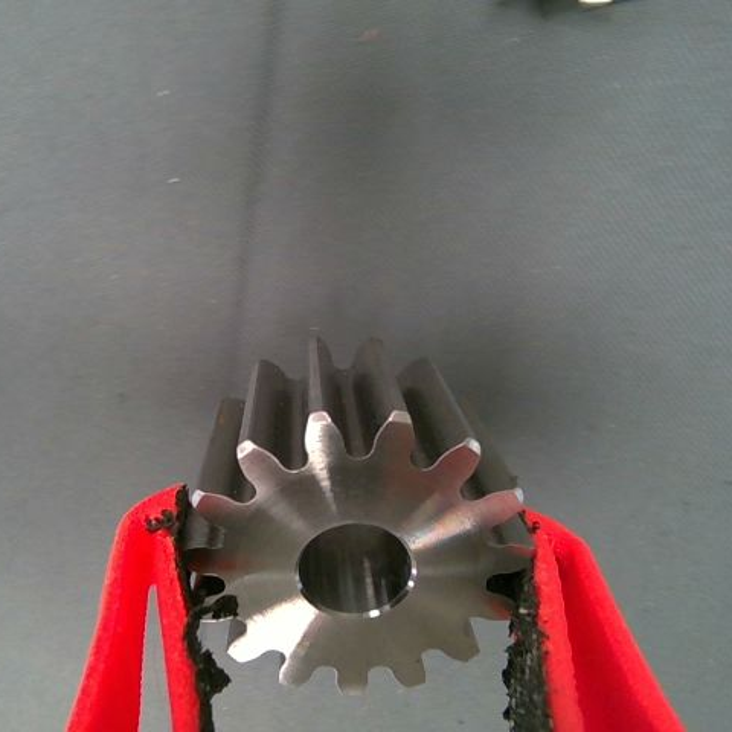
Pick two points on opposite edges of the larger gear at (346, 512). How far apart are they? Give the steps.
True size ≈ 5.2 cm
Edge pixels: (282, 374), (425, 679)
Apparent size = √((425 - 282)² + (679 - 374)²) = 337 px
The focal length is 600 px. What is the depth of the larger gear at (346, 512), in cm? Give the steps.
Distance = focal length · true size / apparent size = 600 · 5.2 / 337 = 9.3 cm
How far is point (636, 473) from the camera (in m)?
0.163
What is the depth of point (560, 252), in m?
0.138
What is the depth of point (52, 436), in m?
0.168
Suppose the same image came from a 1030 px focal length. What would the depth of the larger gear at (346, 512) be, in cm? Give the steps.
Distance = focal length · true size / apparent size = 1030 · 5.2 / 337 = 15.9 cm
